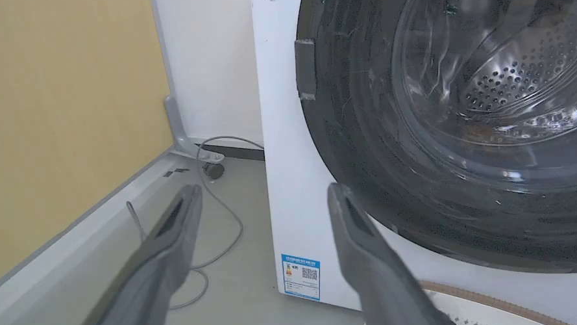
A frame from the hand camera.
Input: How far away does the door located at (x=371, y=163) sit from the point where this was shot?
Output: approx. 38.9 centimetres
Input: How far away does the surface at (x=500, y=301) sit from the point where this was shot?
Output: approx. 45.1 centimetres
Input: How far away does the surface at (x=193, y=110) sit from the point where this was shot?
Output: approx. 110.1 centimetres
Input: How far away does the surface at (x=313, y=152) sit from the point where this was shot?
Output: approx. 43.1 centimetres
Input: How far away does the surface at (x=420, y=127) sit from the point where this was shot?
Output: approx. 40.5 centimetres
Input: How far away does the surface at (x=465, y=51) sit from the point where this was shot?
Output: approx. 36.3 centimetres
